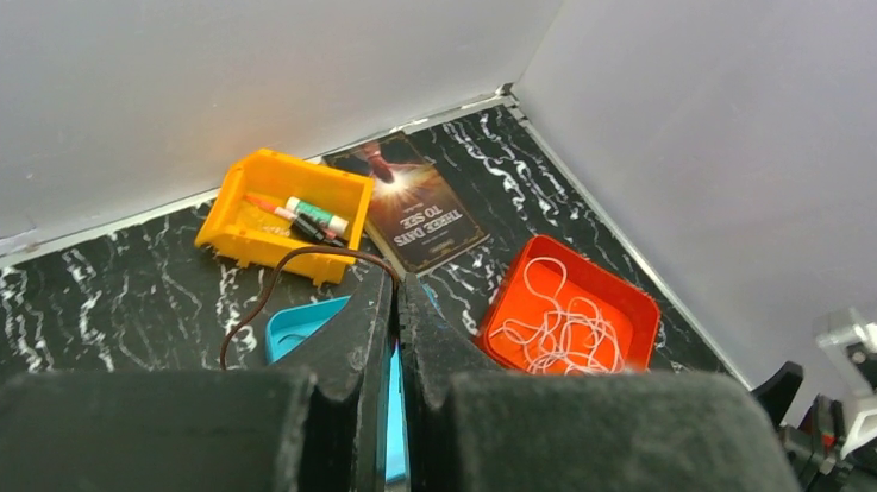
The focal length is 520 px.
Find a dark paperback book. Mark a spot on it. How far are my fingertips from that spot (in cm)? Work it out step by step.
Where the fingertips would meet: pixel (393, 273), depth ≈ 14.9 cm
Dark paperback book: pixel (423, 227), depth ≈ 68.3 cm
Ahead = object depth - fingertip depth = 68.3 - 14.9 = 53.4 cm
Right of the fingertips ≈ 3.1 cm
Down from the fingertips ≈ 0.3 cm
Distance = sqrt(ahead^2 + right^2 + down^2) = sqrt(53.4^2 + 3.1^2 + 0.3^2) = 53.5 cm
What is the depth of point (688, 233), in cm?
72.1
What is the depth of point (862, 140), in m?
0.521
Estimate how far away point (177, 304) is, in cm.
56.6
